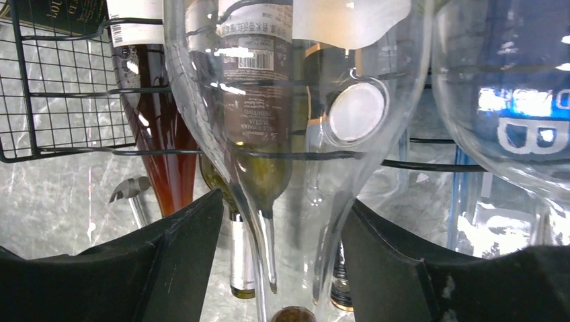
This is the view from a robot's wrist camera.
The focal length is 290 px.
Query: Which side, right or left, should the arm veer to deliberately nudge the hammer at (127, 191)?
Result: left
Query: Facing the same way as the lens, would the hammer at (127, 191) be off to your right or left?
Result: left
Query: With scissors working up from the picture's bottom, which of the wine bottle at (70, 17) or the hammer at (127, 191) do they reach first?
Result: the hammer
Query: Would turning the camera left swing it toward or away from the wine rack at (62, 115)?
Result: toward
